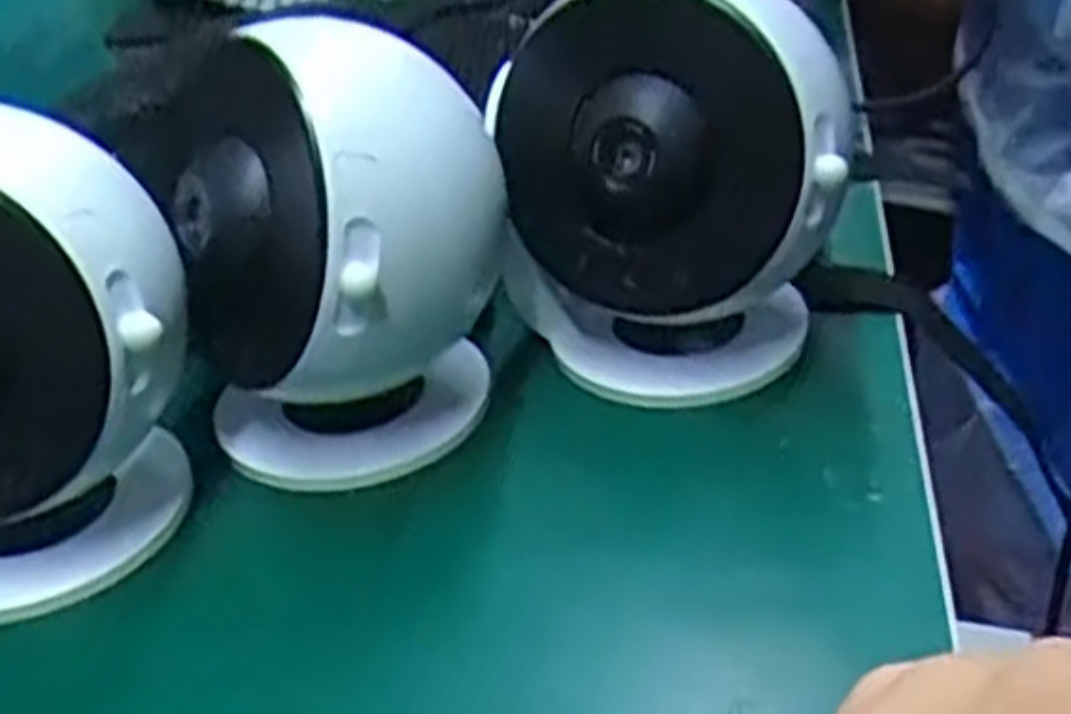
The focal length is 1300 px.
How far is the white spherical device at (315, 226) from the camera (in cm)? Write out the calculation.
Edges: (315, 15), (315, 493)
True size ≈ 13.8 cm
Size in the image = 493 − 15 = 478 px
Distance from the camera = focal length × true size ÷ size in the image = 1300 × 13.8 ÷ 478 = 37.5 cm
